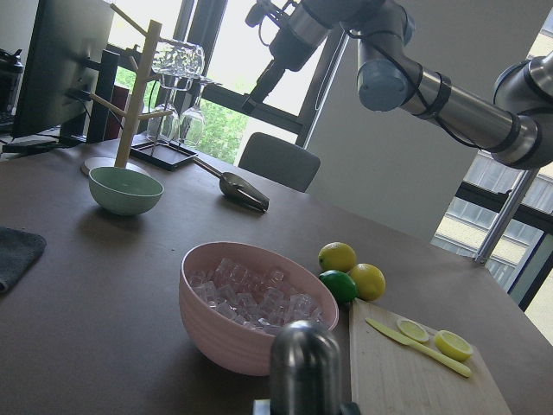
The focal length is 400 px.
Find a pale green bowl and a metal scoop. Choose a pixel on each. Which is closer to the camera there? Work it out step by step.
Pale green bowl: at (116, 192), depth ≈ 68.3 cm
Metal scoop: at (235, 188), depth ≈ 102.0 cm
Comparison: 68.3 < 102.0
Closer to the camera: pale green bowl
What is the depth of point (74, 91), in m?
1.030
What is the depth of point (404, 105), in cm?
73.3
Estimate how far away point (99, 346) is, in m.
0.435
